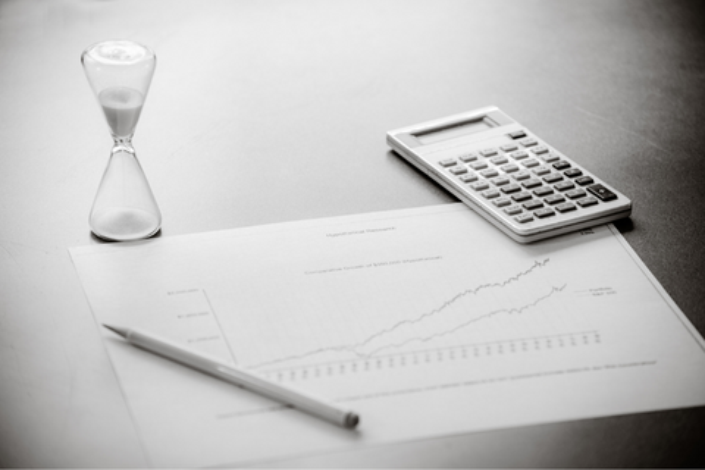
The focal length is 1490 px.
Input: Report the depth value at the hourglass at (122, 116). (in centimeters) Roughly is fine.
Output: Estimated at 78 centimeters.
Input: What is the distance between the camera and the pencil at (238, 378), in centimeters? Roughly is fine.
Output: About 72 centimeters from the camera.
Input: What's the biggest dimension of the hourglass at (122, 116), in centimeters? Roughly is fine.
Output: It comes to about 11 centimeters.
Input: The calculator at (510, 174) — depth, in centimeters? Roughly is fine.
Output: Somewhere near 87 centimeters.
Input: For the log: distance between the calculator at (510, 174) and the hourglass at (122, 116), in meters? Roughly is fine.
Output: It comes to 0.23 meters.
